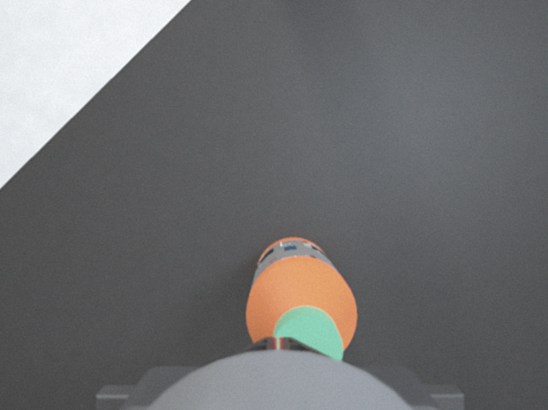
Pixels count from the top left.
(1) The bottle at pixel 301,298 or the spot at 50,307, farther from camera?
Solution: spot at 50,307
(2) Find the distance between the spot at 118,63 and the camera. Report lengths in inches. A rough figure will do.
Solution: 37
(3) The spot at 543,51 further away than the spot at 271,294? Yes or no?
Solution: Yes.
